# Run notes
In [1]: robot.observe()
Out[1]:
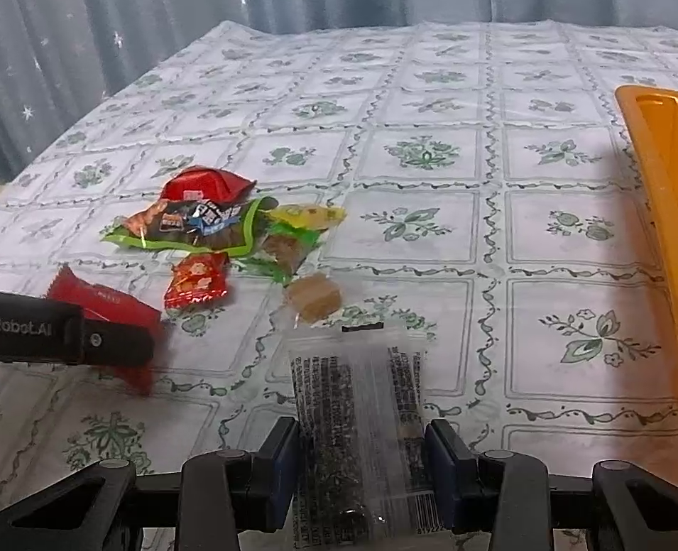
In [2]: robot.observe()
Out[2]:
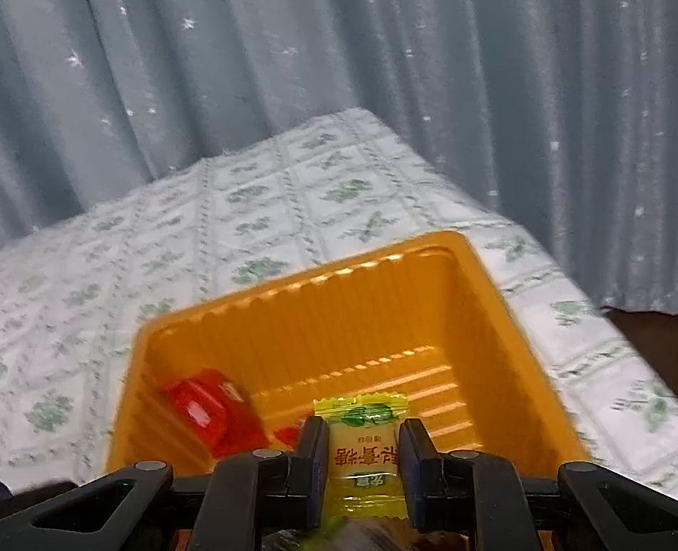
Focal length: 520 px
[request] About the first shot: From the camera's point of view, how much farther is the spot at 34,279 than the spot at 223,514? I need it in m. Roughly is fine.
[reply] 0.26 meters farther.
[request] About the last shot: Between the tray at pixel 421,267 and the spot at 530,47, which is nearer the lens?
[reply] The tray at pixel 421,267 is closest.
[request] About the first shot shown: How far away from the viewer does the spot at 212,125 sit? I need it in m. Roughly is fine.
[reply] The spot at 212,125 sits about 0.47 meters away.
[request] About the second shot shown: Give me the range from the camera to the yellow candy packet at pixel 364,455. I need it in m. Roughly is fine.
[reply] Around 0.13 meters.
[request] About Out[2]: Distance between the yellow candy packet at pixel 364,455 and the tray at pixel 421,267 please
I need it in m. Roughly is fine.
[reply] Straight line: 0.20 meters.
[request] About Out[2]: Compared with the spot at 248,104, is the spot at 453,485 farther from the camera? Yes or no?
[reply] No
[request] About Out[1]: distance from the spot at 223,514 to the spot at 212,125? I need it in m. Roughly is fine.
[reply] approx 0.44 meters
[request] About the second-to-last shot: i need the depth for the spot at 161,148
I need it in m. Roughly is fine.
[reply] About 0.46 meters.
